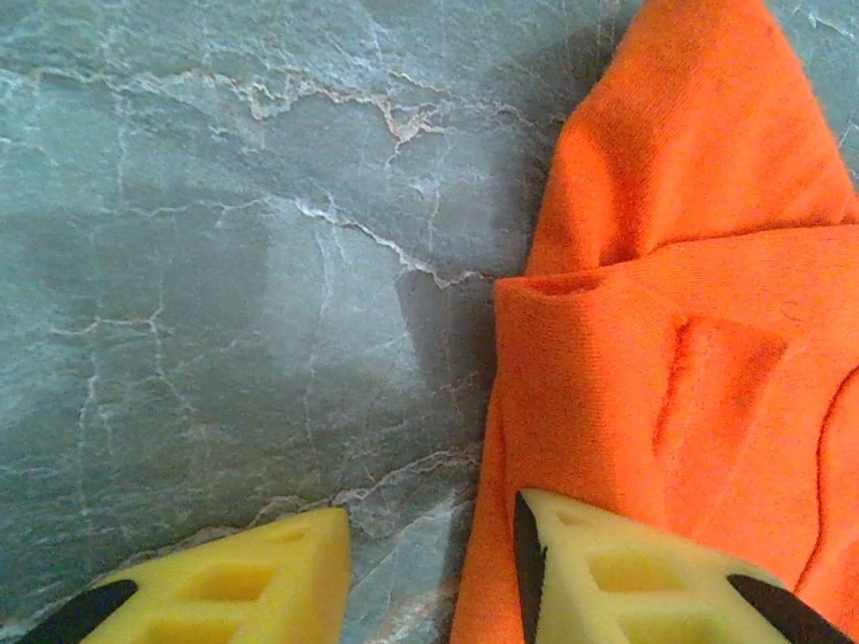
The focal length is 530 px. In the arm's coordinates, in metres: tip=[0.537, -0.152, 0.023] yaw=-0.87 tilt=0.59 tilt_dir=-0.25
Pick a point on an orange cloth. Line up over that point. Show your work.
Orange cloth: at (675, 392)
Spot straight below the gripper: (412, 503)
Offset right in the image ≈ 0.056 m
Offset up in the image ≈ 0.017 m
Image right, in the arm's axes = (cos(yaw), sin(yaw)) = (cos(-0.87), sin(-0.87)) = (0.645, -0.764)
Image up, in the arm's axes = (-sin(yaw), cos(yaw)) = (0.764, 0.645)
Move = offset right · image right + offset up · image up = 0.056 · (0.645, -0.764) + 0.017 · (0.764, 0.645) = (0.049, -0.032) m
New position = tip + move = (0.537, -0.152) + (0.049, -0.032) = (0.586, -0.184) m
Length of the move = √(0.049² + (-0.032)²) = 0.059 m
Lined up to begin with (within 0.02 m)? 0.059 ≥ 0.02, so no
